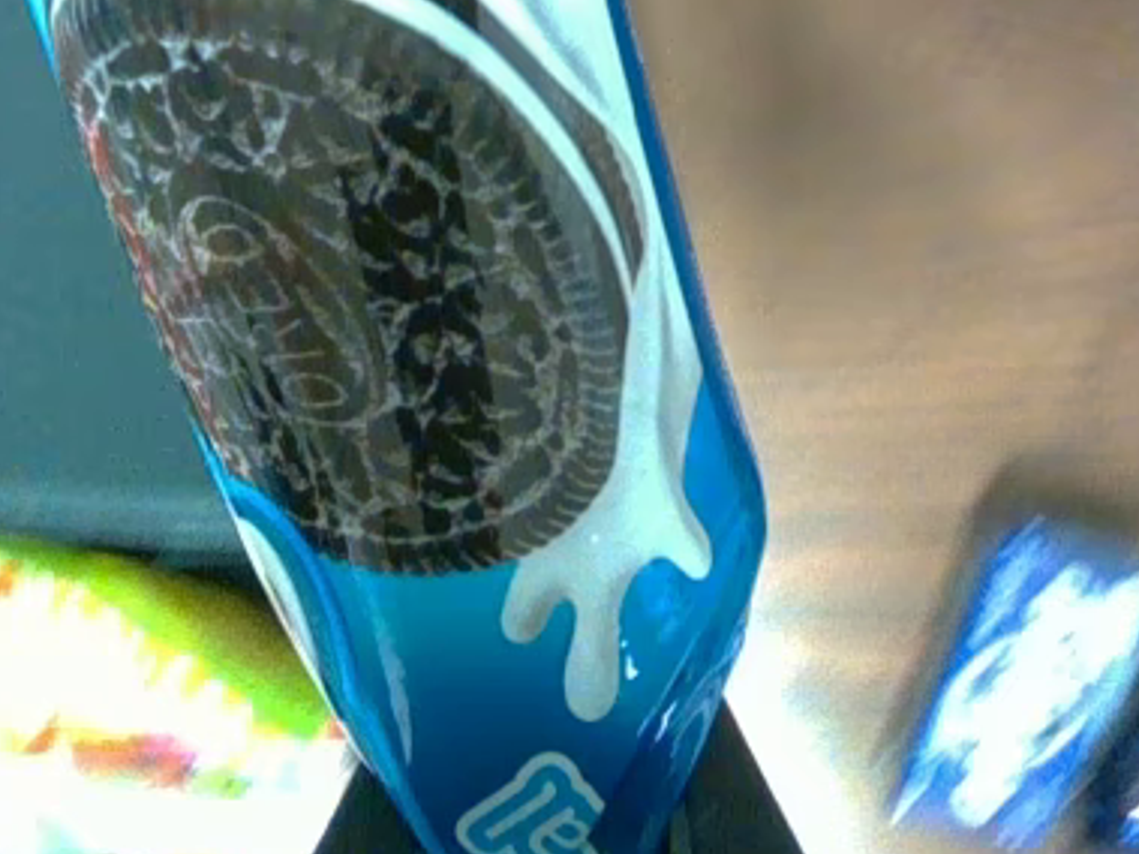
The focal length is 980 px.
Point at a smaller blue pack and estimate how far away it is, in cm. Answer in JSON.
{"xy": [1038, 666], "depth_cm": 23.3}
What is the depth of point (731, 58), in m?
0.24
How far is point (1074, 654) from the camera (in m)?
0.23
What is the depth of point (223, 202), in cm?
6.3
